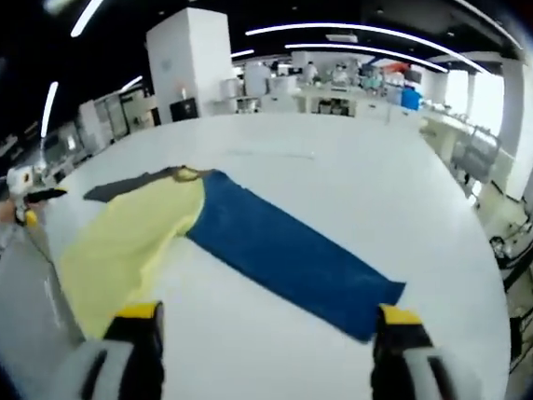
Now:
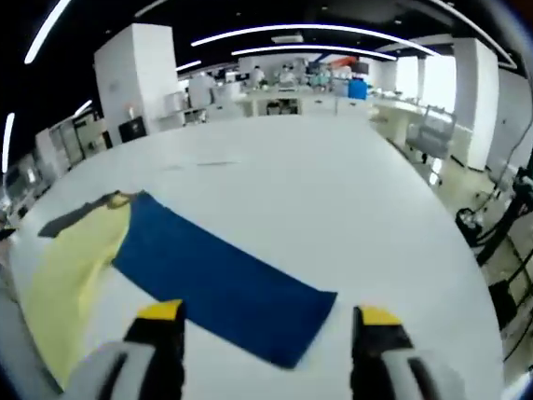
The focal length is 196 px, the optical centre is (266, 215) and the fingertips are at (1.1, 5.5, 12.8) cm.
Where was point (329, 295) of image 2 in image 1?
[397, 285]
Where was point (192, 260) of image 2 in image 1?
[280, 240]
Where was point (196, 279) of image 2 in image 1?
[285, 258]
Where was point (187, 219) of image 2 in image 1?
[270, 202]
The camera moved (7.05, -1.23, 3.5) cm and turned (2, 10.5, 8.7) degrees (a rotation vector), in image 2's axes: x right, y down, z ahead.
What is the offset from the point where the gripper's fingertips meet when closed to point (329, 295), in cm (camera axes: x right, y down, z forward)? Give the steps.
Same point in image 1: (397, 285)
Lens distortion: too large to triangulate
Estimated depth ~ 18.5 cm
Right of the camera ~ 6.6 cm
Down from the camera ~ 8.3 cm
Offset = (right, down, depth) - fingertips = (6.6, 8.3, 18.5) - (1.1, 5.5, 12.8) = (5.5, 2.8, 5.7) cm
Is that point where the fingertips would close? no
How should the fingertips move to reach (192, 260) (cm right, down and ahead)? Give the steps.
Same point in image 1: (280, 240)
Lens distortion: too large to triangulate
Estimated depth ~ 23.8 cm
Right of the camera ~ -9.6 cm
Down from the camera ~ 5.9 cm
Offset = (right, down, depth) - fingertips = (-9.6, 5.9, 23.8) - (1.1, 5.5, 12.8) = (-10.7, 0.4, 11.0) cm
Is that point where the fingertips would close? no
